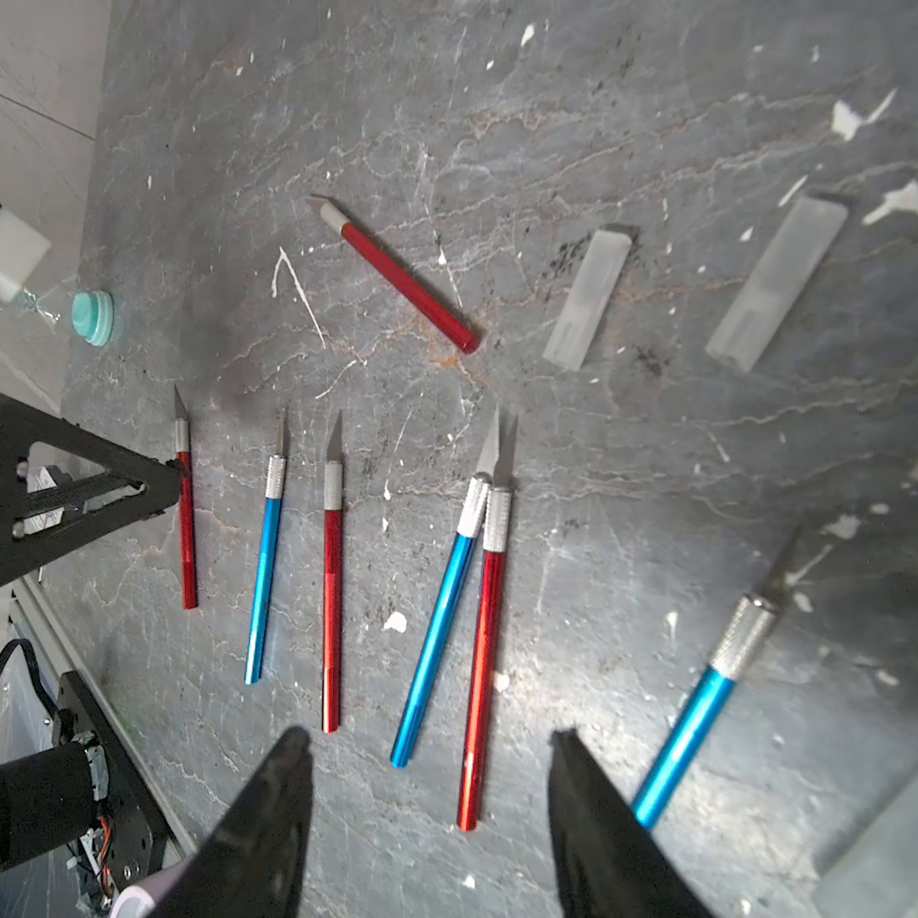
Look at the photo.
Q1. Please tell me the depth of the stray red knife at pixel column 180, row 409 as seen from the camera. I need it in cm. No need to be exact.
A1. 35 centimeters.

Q2. Sideways adjustment for the stray red knife at pixel column 180, row 409? I need it in cm. No need to be exact.
A2. Left: 17 centimeters.

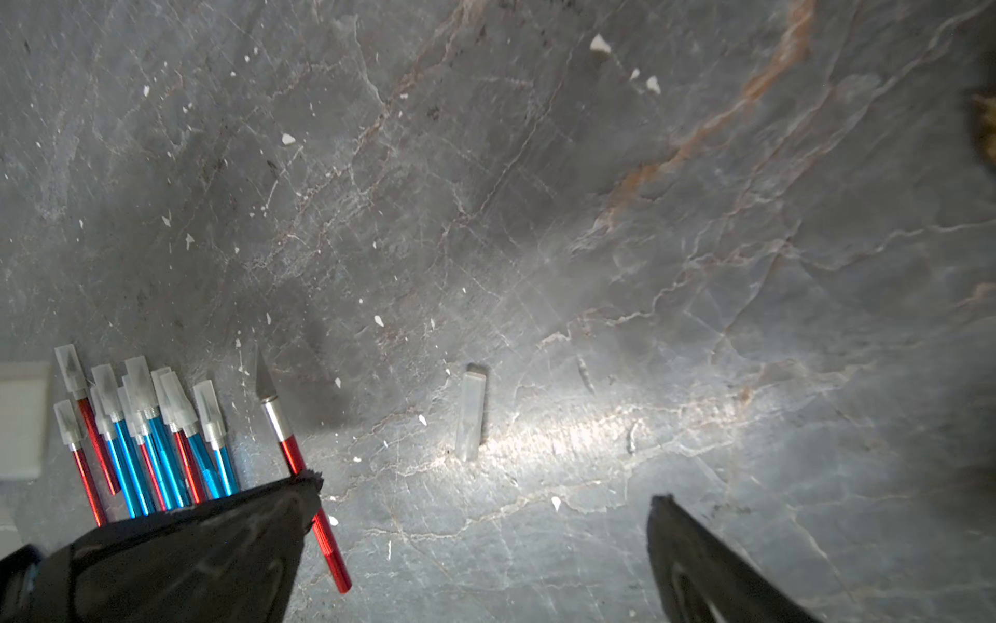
Q3. Please tell me the depth of the cap at pixel column 212, row 424 as seen from the camera. I need it in cm. No need to be exact.
A3. 25 centimeters.

Q4. Sideways adjustment for the cap at pixel column 212, row 424? I need it in cm. No need to be exact.
A4. Left: 20 centimeters.

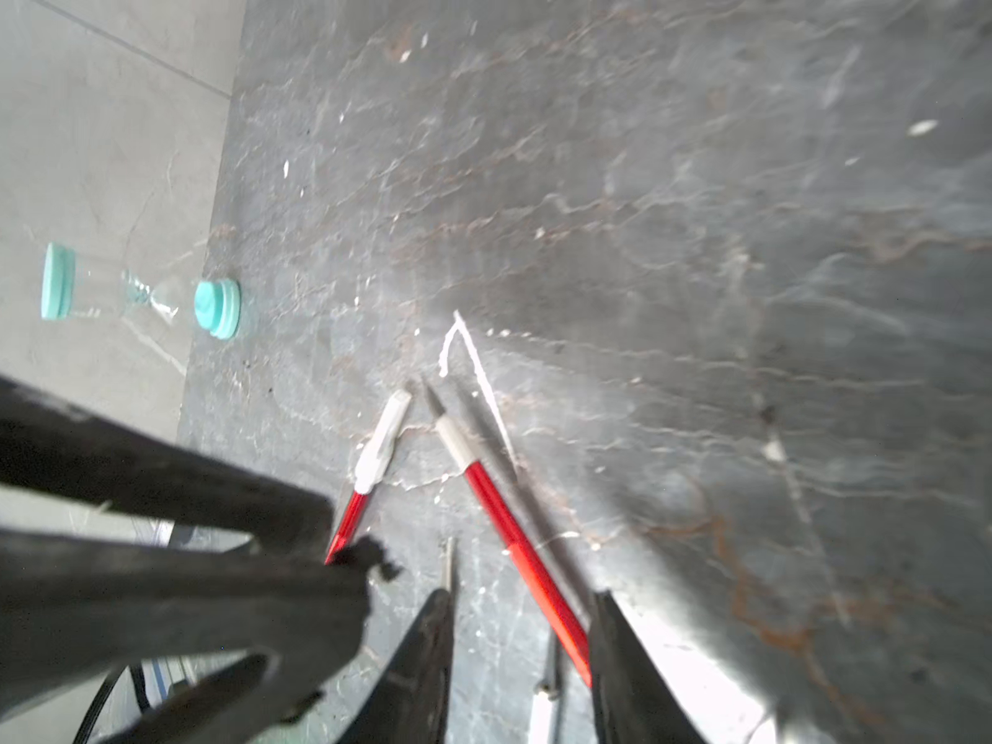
Q5. Please tell me the depth of the cap at pixel column 219, row 296 as seen from the camera. I need it in cm. No need to be exact.
A5. 31 centimeters.

Q6. Sideways adjustment for the cap at pixel column 219, row 296? I need it in cm. No need to be exact.
A6. Left: 23 centimeters.

